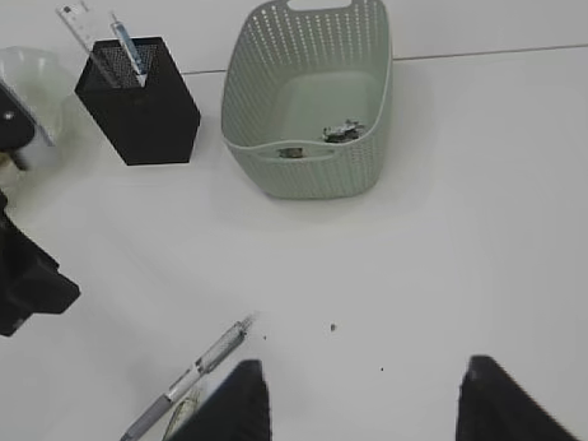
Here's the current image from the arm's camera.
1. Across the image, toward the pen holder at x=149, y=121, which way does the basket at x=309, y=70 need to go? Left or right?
left
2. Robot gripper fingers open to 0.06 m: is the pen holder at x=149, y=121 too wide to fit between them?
yes
